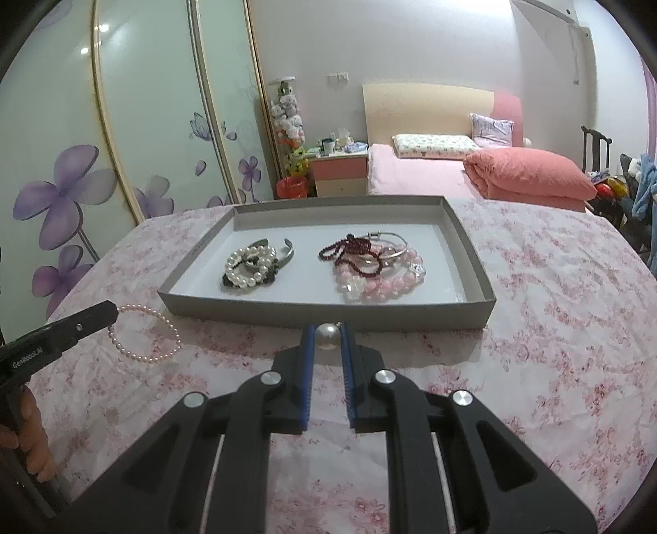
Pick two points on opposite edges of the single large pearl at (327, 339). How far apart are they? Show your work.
Actual size: about 1.3 cm
Endpoints: (327, 323), (327, 350)
Size in pixels = 350 - 323 = 27 px
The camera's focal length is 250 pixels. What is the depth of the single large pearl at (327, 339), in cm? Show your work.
Distance = focal length * actual size / size in pixels = 250 * 1.3 / 27 = 12.0 cm
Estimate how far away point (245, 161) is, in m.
1.706
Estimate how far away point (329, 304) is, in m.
0.185
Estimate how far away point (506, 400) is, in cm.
12.8
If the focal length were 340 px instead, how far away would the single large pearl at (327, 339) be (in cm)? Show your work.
Distance = focal length * actual size / size in pixels = 340 * 1.3 / 27 = 16.4 cm
